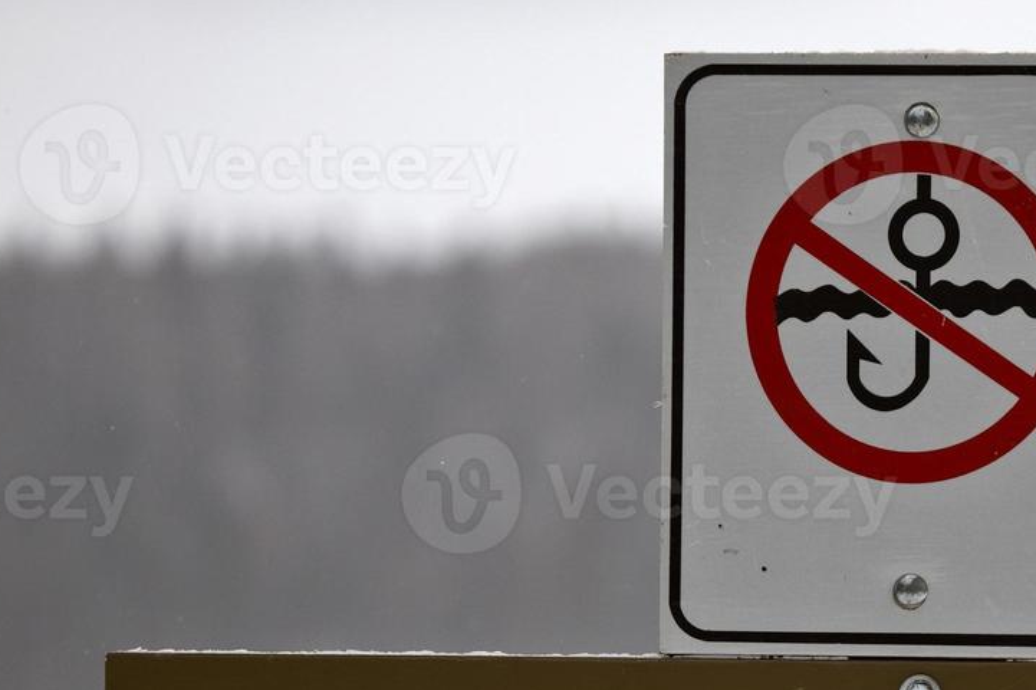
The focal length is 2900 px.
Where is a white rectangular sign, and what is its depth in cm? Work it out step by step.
Pixel: (916, 355)
Edges: (911, 650), (924, 55)
Apparent size = sqrt((924 - 911)^2 + (650 - 55)^2) = 595 px
Actual size ≈ 29.8 cm
Distance from the camera = focal length * actual size / apparent size = 2900 * 29.8 / 595 = 145.2 cm
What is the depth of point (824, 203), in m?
1.46
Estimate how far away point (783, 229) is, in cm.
146.2
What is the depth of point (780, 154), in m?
1.47
